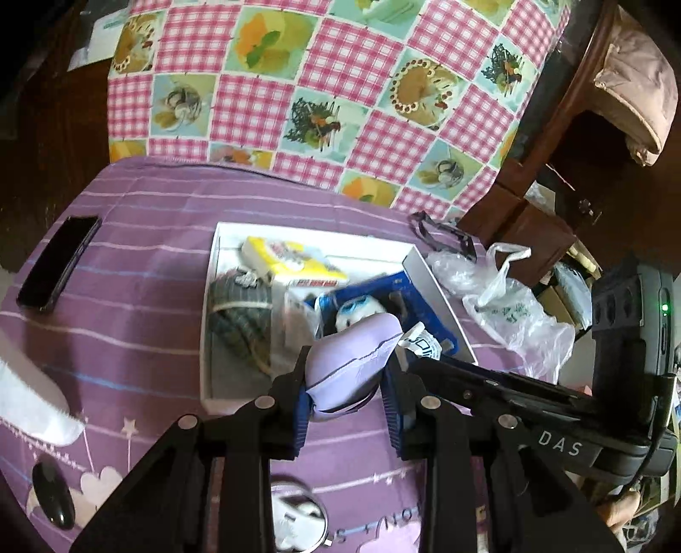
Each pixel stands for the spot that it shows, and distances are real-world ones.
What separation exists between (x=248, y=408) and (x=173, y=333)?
0.178 m

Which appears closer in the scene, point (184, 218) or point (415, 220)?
point (184, 218)

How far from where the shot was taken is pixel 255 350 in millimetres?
176

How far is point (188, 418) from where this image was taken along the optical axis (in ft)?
0.213

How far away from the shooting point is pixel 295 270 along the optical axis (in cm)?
23.2

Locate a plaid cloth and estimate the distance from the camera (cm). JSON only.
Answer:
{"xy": [241, 323], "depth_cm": 18.4}

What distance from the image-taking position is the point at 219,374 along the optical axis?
0.194 meters

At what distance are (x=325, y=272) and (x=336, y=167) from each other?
256 millimetres

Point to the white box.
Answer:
(209, 340)

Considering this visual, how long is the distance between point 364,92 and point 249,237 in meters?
0.282

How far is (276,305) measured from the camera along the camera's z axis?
0.634ft

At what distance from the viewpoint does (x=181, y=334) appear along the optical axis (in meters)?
0.202

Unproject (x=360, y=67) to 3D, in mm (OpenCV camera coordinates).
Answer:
(21, -318, 281)

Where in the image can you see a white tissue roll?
(30, 404)

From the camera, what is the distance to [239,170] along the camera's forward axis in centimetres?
39.9

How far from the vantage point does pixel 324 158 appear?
0.411m

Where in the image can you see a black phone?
(55, 264)

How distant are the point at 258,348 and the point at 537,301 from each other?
1.186 feet

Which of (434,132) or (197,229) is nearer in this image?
(197,229)

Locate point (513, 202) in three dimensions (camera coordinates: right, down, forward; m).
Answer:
(0.404, -0.201, 0.516)

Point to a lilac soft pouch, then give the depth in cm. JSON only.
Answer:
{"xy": [353, 362], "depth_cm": 9.1}

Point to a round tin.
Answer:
(298,515)

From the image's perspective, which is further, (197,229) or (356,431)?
(197,229)
